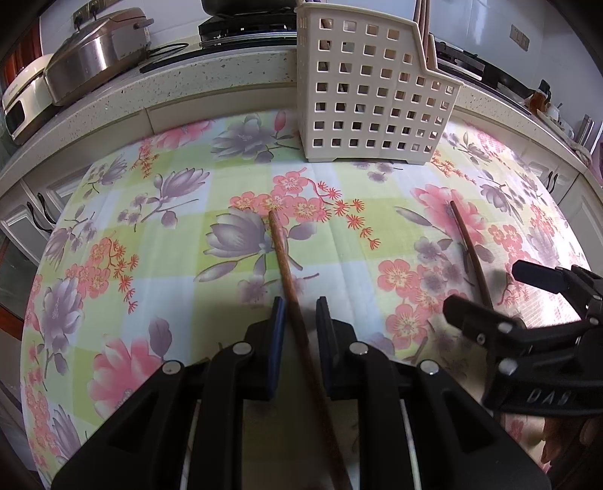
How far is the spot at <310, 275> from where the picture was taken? 145 mm.
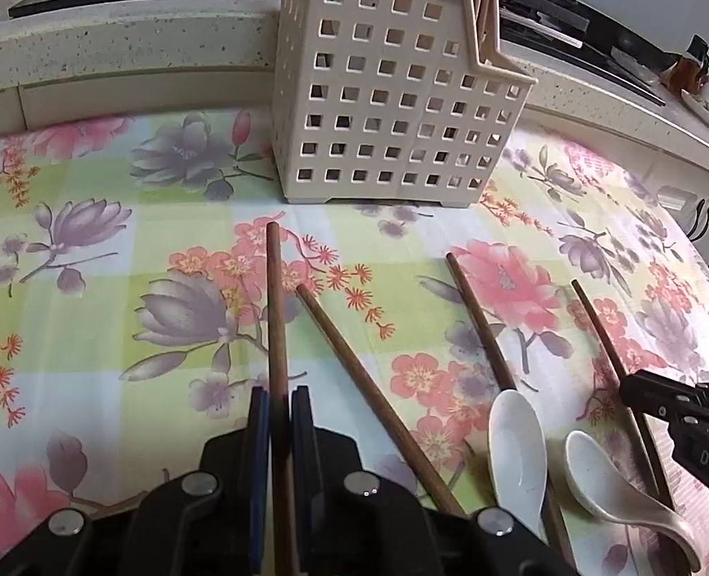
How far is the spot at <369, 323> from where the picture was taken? 213 mm.
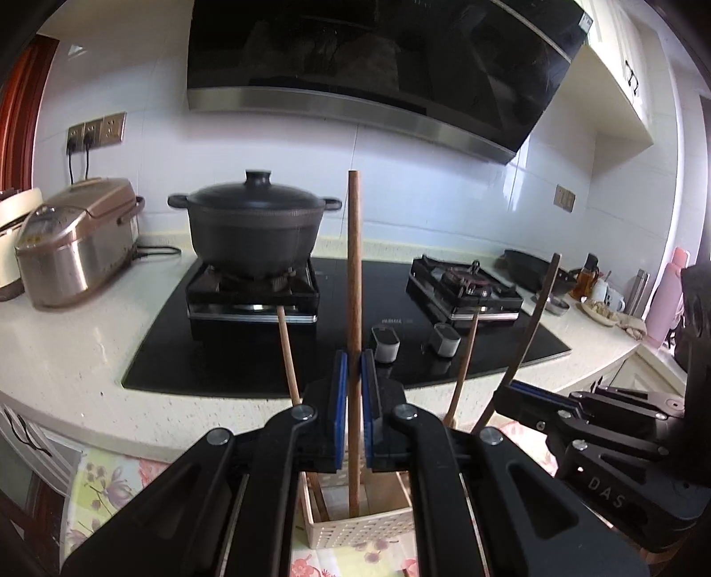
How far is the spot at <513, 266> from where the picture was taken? 813 mm.
